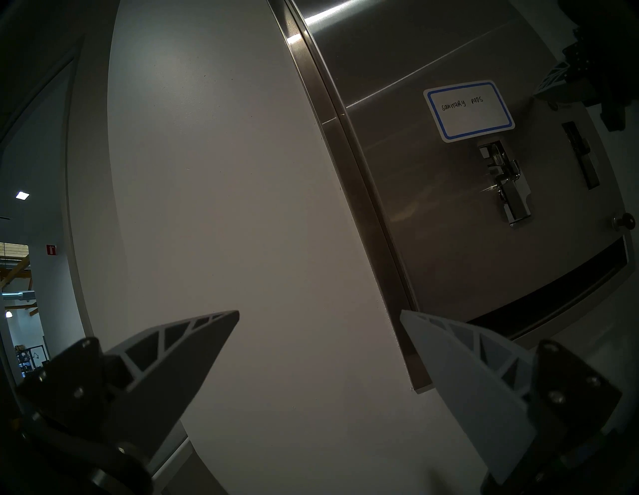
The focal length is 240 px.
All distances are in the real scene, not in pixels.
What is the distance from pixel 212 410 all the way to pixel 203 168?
11.47 inches

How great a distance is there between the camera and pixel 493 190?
0.730ft

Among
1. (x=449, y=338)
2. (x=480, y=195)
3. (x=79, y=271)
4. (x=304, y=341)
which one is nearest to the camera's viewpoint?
(x=449, y=338)

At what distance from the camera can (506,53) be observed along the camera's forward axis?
232mm

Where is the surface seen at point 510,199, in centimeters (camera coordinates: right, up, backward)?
(19.2, 4.9, -22.1)

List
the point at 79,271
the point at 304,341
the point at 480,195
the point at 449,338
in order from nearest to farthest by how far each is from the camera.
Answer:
the point at 449,338, the point at 480,195, the point at 304,341, the point at 79,271

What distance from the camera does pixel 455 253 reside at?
0.740 feet

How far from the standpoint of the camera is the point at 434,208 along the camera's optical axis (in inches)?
8.97

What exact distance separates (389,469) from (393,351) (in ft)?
0.50

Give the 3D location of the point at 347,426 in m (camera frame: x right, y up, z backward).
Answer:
(0.032, -0.203, -0.255)

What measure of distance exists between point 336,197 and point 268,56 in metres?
0.21

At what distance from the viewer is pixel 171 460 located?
0.22m

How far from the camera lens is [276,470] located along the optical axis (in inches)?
10.04

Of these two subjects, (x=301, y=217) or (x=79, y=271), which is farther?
(x=79, y=271)

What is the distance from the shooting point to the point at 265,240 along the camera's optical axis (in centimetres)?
27.1

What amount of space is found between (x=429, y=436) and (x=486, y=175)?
296 mm

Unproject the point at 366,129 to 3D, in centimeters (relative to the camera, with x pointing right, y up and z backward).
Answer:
(4.6, 11.6, -22.9)

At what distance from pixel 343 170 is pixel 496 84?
202mm

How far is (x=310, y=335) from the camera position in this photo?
0.863 feet

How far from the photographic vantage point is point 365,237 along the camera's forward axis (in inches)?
9.60

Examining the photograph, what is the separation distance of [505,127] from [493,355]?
26.7cm

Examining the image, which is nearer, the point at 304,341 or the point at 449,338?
the point at 449,338
